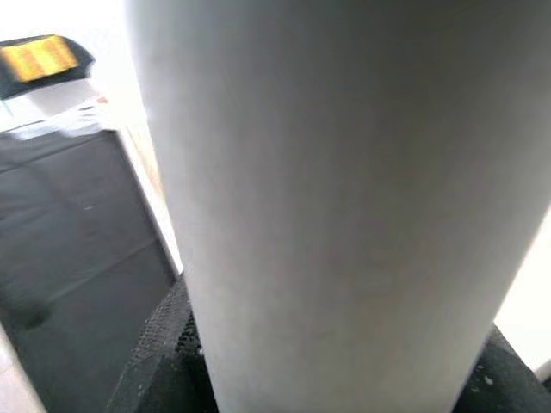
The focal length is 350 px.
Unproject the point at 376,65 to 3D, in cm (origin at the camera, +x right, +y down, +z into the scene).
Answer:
(1.1, -1.4, 3.6)

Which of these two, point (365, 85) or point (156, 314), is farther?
point (156, 314)

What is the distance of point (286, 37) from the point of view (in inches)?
1.44

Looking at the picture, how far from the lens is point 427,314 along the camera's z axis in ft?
0.169

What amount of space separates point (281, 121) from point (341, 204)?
1.2cm

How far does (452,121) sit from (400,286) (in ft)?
0.075

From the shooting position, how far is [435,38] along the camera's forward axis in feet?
0.115

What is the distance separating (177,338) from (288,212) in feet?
0.115

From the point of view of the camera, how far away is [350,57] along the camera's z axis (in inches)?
1.43

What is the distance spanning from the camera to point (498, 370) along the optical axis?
6.2cm

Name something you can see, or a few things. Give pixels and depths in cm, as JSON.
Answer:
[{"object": "leg", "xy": [336, 198], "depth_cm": 4.3}]

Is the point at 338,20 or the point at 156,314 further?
the point at 156,314

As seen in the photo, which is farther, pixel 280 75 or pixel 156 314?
pixel 156 314

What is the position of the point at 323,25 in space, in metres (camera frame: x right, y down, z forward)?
(0.005, -0.018, 0.035)

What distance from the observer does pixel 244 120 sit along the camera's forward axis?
0.040 meters

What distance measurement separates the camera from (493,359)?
6.4cm

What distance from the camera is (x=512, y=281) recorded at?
55 millimetres
